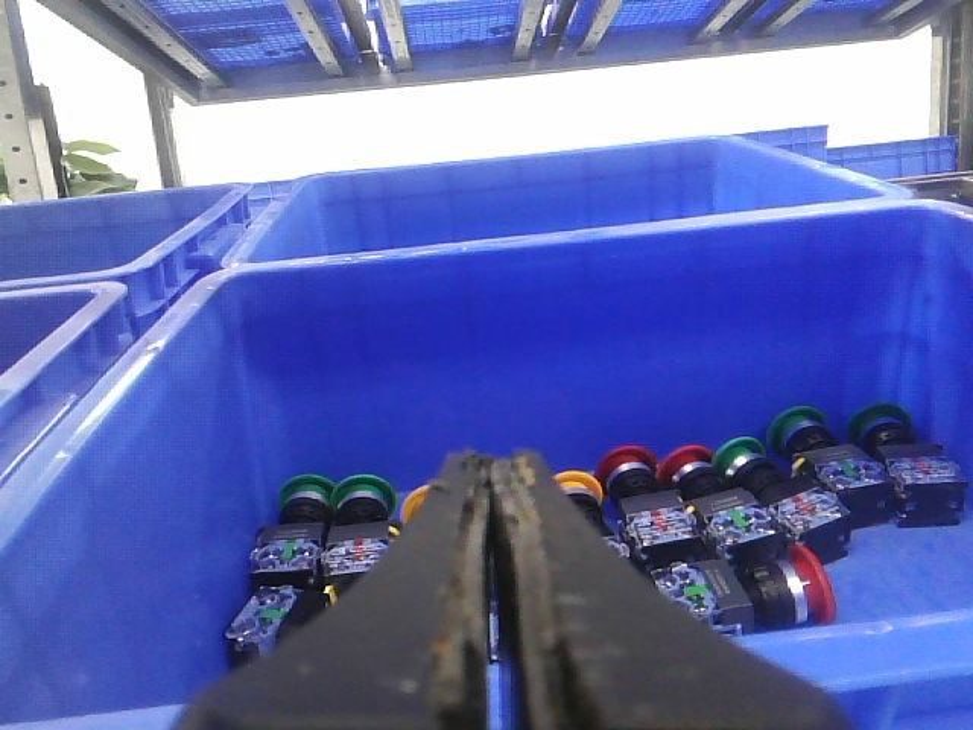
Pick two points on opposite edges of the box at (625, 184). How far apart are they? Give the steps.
Physical span ≈ 43.7 cm
Endpoints: (261, 221), (822, 165)
Apparent span = √((822 - 261)² + (221 - 165)²) = 564 px
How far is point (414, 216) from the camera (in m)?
0.731
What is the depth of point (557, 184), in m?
0.739
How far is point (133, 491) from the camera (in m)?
0.278
